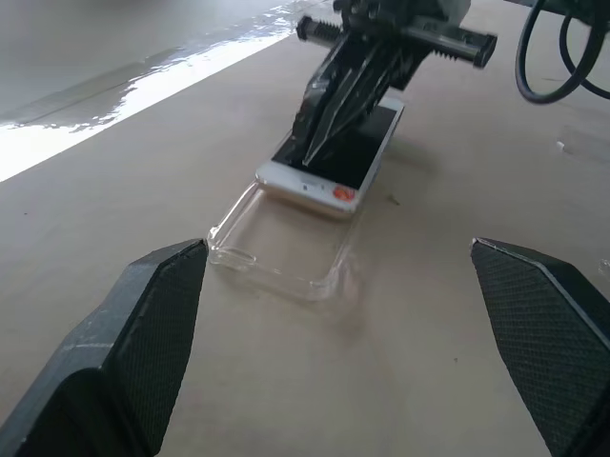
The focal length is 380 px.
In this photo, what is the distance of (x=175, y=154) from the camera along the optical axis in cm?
20.7

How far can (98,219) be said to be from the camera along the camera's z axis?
167 mm

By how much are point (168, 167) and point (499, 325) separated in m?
0.172

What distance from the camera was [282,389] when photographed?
0.126 metres

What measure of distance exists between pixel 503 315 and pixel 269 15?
1.302 feet

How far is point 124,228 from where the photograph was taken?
16.5 centimetres

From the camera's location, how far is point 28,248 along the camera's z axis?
0.495ft

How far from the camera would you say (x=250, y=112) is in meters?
0.250

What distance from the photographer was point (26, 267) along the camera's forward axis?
0.145 metres

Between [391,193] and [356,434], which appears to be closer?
[356,434]

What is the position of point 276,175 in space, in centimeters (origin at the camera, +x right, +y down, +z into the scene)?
(-1.4, -2.8, 19.2)

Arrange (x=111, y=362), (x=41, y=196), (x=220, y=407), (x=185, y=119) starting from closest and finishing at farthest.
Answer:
(x=111, y=362)
(x=220, y=407)
(x=41, y=196)
(x=185, y=119)

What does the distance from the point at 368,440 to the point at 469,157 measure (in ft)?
0.637

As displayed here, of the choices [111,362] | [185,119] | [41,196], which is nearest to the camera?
[111,362]

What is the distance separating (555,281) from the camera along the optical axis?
0.070m

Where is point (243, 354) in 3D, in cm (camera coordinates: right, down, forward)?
(-2.2, 4.5, 13.4)

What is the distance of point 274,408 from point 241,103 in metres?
0.202

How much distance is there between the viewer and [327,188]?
0.189 metres

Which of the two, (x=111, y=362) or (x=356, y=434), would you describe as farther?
(x=356, y=434)

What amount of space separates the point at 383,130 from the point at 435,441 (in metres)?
0.166

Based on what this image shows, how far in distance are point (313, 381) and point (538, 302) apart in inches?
3.18

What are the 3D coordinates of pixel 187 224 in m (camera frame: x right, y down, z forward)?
(-0.054, -0.003, 0.174)

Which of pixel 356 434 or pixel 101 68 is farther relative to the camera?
pixel 101 68
